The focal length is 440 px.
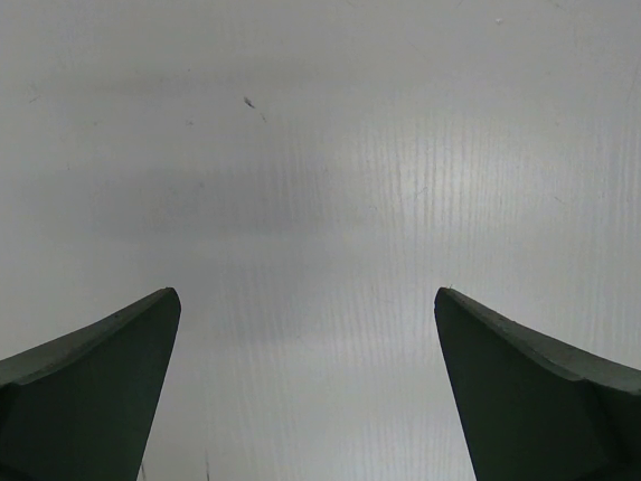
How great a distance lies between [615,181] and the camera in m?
0.241

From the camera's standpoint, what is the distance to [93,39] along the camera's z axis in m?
0.222

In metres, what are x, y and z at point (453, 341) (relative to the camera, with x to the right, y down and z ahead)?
(0.040, 0.031, 0.132)

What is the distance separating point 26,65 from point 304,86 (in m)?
0.148

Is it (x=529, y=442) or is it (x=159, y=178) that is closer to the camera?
(x=529, y=442)

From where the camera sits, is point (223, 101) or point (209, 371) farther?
point (209, 371)

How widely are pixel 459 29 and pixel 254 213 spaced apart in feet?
0.473

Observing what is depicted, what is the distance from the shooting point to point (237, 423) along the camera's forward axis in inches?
10.33

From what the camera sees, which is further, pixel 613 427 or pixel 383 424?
pixel 383 424

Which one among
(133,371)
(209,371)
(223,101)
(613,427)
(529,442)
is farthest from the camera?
(209,371)

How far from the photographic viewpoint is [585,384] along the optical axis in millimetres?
70

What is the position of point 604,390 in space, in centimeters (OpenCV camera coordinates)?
(4.3, 2.3, 6.5)

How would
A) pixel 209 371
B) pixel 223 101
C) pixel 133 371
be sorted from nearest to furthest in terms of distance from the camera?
pixel 133 371, pixel 223 101, pixel 209 371

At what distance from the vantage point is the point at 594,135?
23.6 centimetres

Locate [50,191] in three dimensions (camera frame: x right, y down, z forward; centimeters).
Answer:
(-15.2, -2.7, 23.5)

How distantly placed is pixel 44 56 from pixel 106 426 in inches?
8.42

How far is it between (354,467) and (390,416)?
4.2 cm

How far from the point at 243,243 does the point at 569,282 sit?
189 millimetres

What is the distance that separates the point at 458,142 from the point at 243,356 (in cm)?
17.2

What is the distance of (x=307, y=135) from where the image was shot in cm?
23.4

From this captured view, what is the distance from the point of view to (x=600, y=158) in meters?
0.238

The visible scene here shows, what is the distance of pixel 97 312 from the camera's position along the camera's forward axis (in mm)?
247

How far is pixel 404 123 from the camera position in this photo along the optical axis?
23.4cm
